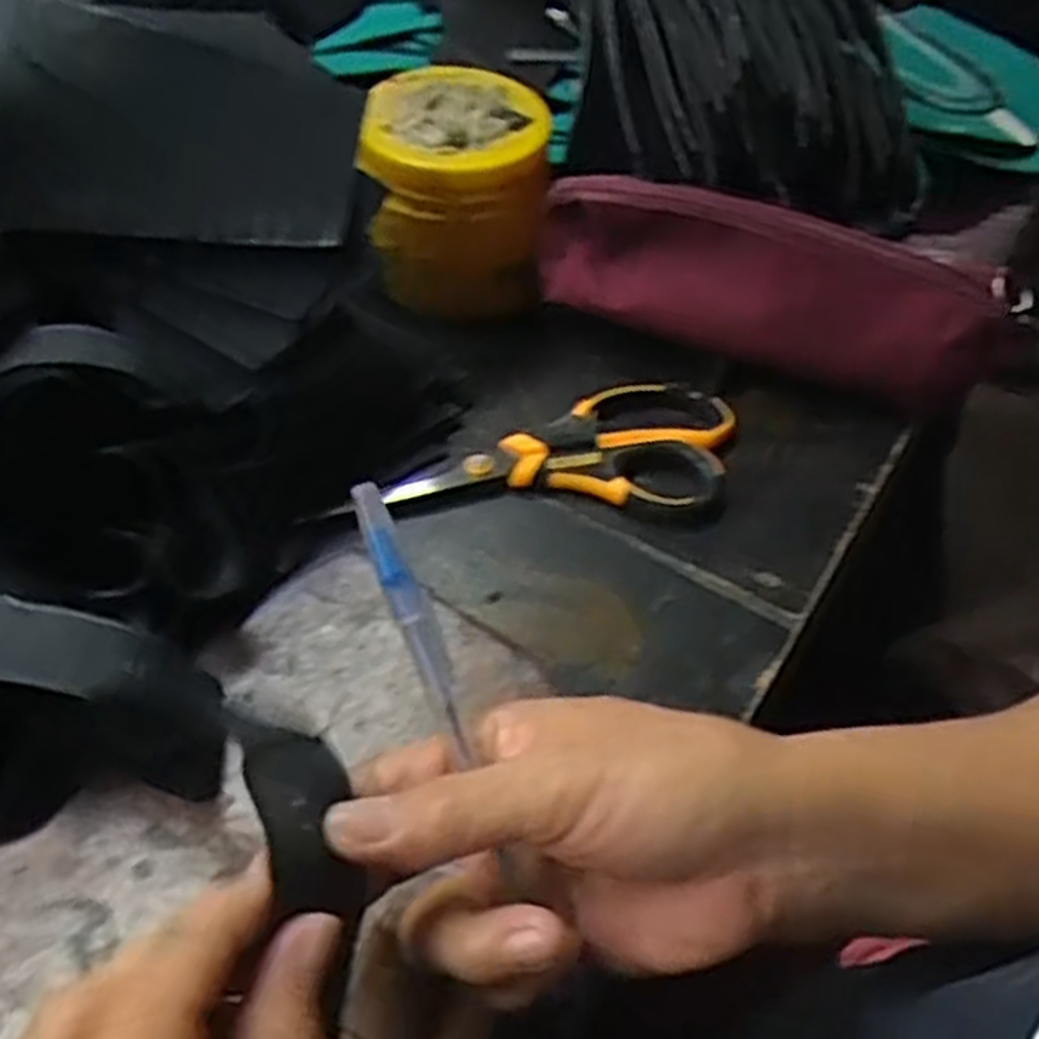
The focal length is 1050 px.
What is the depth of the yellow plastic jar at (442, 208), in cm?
53.3
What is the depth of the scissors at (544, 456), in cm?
47.4
